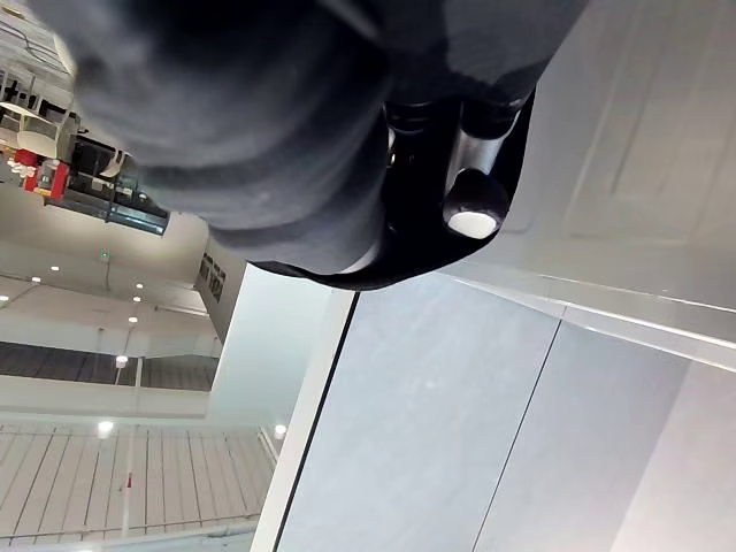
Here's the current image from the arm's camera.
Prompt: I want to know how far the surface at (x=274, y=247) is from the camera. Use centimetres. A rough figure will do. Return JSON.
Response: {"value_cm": 7}

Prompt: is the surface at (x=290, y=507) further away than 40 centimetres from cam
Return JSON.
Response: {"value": true}

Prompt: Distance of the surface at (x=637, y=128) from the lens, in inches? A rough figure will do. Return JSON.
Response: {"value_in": 13}

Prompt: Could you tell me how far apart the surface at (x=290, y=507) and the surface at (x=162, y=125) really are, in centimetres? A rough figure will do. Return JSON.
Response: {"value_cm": 73}

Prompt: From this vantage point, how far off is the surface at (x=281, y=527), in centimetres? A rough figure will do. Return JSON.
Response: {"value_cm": 64}

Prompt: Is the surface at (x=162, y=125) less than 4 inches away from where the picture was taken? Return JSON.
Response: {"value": true}

